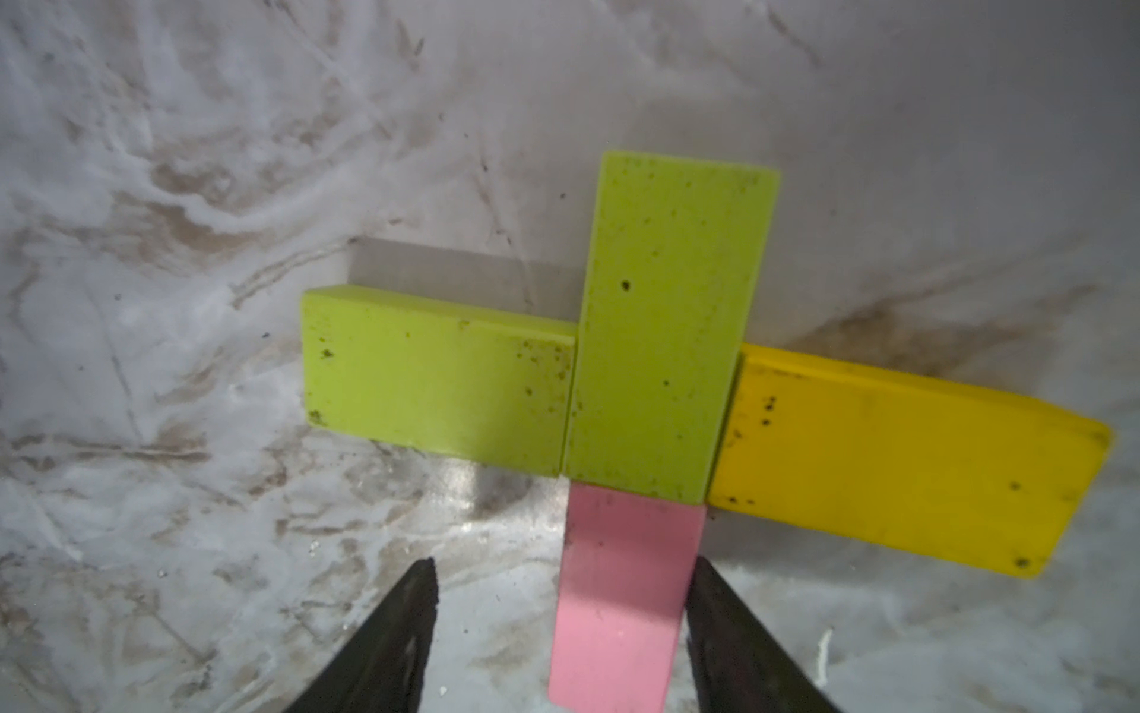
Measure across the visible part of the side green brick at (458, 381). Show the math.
Physical size ≈ 5.9 cm
Endpoints: (302, 354), (569, 400)
Size in pixels = √((569 - 302)² + (400 - 354)²) = 271 px
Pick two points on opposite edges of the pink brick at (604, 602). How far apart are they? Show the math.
Physical size ≈ 2.7 cm
Endpoints: (559, 594), (682, 617)
Size in pixels = √((682 - 559)² + (617 - 594)²) = 125 px
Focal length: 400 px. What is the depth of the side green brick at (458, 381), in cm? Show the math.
Depth = focal length · physical size / size in pixels = 400 · 5.9 / 271 = 8.7 cm
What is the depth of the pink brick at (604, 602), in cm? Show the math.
Depth = focal length · physical size / size in pixels = 400 · 2.7 / 125 = 8.6 cm
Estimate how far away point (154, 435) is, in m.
0.122
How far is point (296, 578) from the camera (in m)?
0.126
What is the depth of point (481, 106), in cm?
8.3
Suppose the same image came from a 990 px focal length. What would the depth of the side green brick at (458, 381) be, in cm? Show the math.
Depth = focal length · physical size / size in pixels = 990 · 5.9 / 271 = 21.6 cm
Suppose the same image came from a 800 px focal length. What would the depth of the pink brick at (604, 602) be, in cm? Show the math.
Depth = focal length · physical size / size in pixels = 800 · 2.7 / 125 = 17.3 cm
